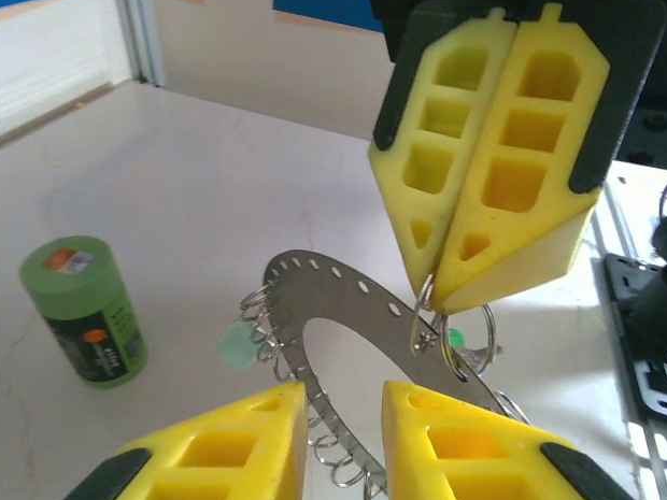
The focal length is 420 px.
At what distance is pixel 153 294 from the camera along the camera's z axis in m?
0.38

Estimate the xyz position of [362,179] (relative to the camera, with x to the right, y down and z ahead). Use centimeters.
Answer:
(3.7, -9.2, 54.8)

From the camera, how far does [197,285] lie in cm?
39.0

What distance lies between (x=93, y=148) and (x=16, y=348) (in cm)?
29.9

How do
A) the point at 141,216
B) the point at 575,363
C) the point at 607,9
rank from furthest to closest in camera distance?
1. the point at 141,216
2. the point at 575,363
3. the point at 607,9

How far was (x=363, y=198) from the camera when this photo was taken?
51.7 cm

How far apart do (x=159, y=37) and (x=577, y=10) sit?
78.4 centimetres

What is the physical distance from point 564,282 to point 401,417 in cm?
43.9

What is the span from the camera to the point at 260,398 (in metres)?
0.08

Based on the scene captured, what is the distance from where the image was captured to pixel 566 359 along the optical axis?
1.219ft

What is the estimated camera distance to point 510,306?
411 mm

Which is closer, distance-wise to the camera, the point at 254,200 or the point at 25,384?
the point at 25,384

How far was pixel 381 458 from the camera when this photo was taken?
0.963 feet

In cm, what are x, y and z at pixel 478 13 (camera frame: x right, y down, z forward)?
(3.3, -5.4, 9.5)

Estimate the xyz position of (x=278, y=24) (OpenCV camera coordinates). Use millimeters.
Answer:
(-85, -346, 642)

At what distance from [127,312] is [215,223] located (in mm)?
182

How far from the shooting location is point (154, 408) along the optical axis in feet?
0.99

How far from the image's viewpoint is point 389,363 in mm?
350

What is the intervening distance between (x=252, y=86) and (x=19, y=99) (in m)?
0.33

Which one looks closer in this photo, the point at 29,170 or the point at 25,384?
the point at 25,384

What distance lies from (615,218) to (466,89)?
56.4 cm

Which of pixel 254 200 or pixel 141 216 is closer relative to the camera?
pixel 141 216

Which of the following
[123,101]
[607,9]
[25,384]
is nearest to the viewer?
[607,9]
